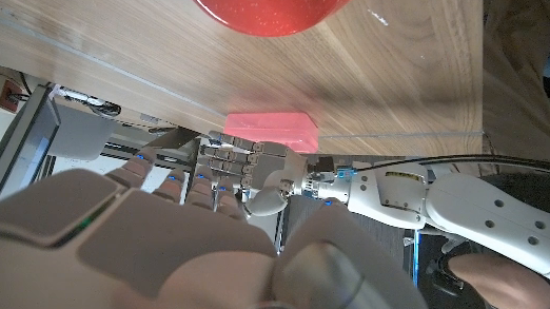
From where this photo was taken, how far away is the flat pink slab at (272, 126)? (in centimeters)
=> 49.9 cm
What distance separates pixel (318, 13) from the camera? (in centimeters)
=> 14.5 cm
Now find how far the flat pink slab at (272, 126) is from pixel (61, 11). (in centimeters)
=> 36.8 cm
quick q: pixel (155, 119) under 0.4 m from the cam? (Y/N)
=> N
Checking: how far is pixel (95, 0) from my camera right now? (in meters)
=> 0.225 m
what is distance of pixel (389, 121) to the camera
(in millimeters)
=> 474 mm
